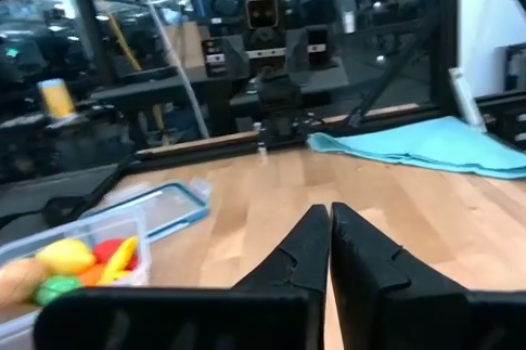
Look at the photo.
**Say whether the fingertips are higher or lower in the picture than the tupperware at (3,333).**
higher

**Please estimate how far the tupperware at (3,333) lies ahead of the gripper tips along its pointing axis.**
11.0 centimetres

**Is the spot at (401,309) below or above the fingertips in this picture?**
below

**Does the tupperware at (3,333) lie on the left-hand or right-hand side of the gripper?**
left

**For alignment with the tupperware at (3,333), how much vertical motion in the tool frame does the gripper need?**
down: 16.4 centimetres

